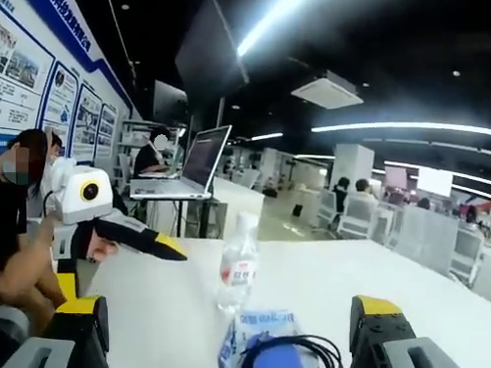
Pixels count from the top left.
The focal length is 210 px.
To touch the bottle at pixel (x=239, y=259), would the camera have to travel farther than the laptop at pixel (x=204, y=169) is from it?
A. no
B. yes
A
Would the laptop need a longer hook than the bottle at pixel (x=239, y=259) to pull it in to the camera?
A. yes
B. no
A
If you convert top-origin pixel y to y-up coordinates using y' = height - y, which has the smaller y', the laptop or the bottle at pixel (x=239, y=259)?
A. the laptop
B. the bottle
B
